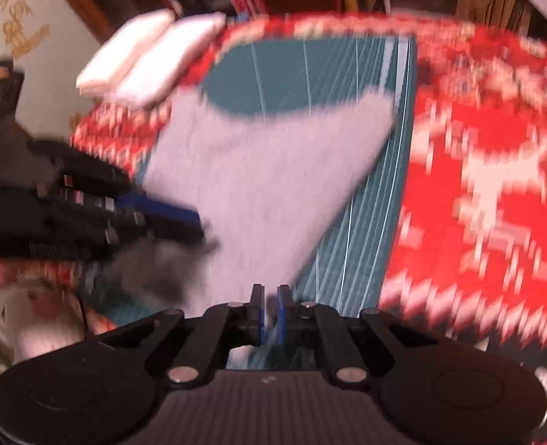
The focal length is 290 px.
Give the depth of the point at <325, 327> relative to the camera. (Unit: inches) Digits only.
3.0

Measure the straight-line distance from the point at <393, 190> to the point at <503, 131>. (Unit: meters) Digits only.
0.148

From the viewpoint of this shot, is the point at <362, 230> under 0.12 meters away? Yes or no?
No.

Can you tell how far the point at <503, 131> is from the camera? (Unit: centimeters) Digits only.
20.6

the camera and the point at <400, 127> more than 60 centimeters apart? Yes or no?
No.

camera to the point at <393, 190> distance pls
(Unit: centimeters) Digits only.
21.7

